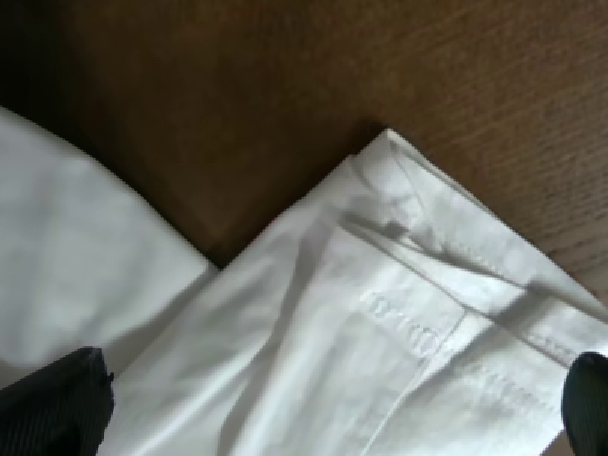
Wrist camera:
> Where is the white fabric located at [8, 235] left-right relative to the gripper fingers, and how far, in meters?
left: 0.134
> gap between jaw tips and the white cloth located at [373, 348], in meters? Digits only.
0.087
